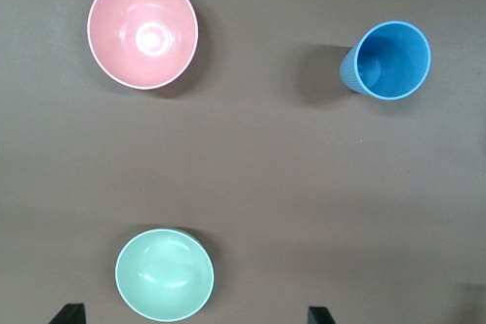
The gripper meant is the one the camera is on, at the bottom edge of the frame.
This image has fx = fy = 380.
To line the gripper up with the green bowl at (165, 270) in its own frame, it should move 0.074 metres left and 0.126 metres down.
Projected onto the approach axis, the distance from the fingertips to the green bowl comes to 0.389 metres.
